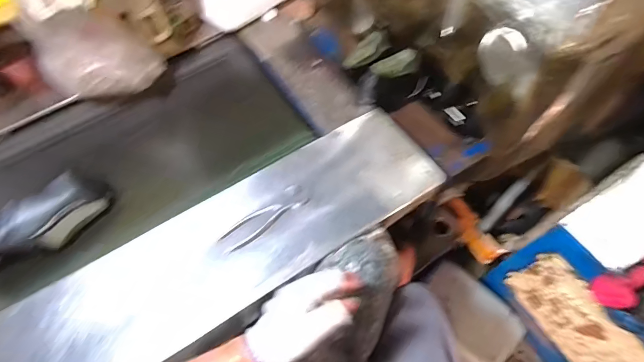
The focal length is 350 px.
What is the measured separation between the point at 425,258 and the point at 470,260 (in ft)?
1.145

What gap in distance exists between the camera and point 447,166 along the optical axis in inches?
30.84

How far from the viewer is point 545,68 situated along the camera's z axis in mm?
524

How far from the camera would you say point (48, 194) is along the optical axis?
0.686 metres

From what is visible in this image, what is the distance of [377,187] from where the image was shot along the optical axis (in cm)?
69.1

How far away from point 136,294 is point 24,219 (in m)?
0.264

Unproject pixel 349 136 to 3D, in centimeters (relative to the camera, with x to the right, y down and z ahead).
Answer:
(5.8, -9.7, 75.2)

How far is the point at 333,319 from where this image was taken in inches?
16.09

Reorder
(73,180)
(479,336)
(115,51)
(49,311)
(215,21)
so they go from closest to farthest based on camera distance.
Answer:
(49,311), (73,180), (115,51), (215,21), (479,336)

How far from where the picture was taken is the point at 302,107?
2.752 ft

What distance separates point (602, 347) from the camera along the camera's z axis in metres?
0.857

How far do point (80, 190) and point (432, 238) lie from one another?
90.8 cm

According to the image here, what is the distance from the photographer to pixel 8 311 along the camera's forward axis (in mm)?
612

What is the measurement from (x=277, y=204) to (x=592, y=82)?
0.573 m

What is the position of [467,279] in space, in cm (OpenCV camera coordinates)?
(44.6, 30.2, 109.3)

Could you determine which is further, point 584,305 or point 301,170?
point 584,305

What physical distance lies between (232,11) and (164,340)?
2.641ft

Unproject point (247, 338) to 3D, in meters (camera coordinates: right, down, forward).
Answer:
(-0.087, 0.184, 0.416)

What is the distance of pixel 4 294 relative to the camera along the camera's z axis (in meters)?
0.673

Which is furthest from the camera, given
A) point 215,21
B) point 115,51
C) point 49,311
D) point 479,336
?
point 479,336

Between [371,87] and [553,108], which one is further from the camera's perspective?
[371,87]

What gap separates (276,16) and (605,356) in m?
1.213
